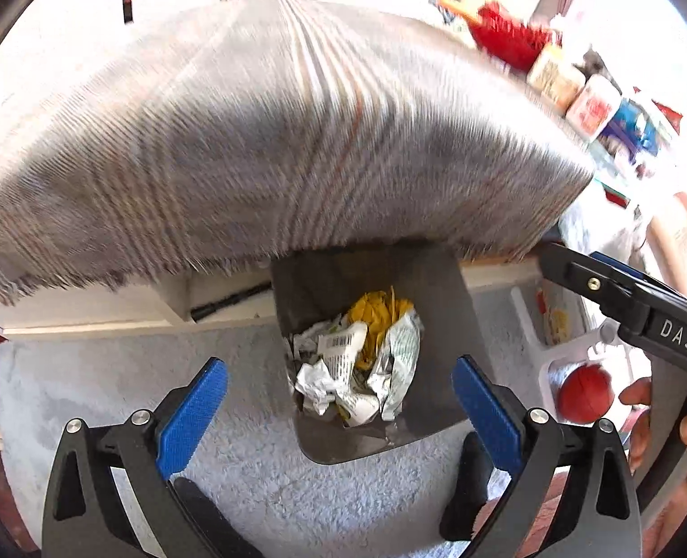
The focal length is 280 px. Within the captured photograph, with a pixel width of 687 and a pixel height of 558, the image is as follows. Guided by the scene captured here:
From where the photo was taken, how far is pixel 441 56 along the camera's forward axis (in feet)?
0.670

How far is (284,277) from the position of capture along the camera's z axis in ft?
0.769

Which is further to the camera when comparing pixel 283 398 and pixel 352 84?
pixel 283 398

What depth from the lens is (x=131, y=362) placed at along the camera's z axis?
34.9 cm

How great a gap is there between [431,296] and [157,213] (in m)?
0.241

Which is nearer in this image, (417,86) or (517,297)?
(417,86)

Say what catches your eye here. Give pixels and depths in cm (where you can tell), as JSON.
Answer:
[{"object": "silver-green wrapper", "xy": [402, 356], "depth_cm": 28.8}, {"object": "plaid cloth", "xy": [274, 149], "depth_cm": 12.2}, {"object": "red ball", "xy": [584, 396]}, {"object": "yellow wad", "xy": [377, 315], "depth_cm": 32.9}, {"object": "dark grey waste bin", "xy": [436, 351]}]

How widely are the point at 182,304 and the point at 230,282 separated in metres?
0.082

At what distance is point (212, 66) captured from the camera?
11.3 cm

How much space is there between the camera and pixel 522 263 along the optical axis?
22.42 inches

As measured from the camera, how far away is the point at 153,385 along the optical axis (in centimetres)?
34.6

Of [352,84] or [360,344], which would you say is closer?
[352,84]

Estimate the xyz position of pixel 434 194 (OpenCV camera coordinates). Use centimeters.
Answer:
(6.7, -6.2, 18.8)

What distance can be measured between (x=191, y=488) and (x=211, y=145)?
0.465 meters

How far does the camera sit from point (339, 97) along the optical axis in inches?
4.41

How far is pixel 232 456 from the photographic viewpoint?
33.3 cm

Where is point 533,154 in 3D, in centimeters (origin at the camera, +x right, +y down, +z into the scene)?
(13.9, -9.2, 15.2)
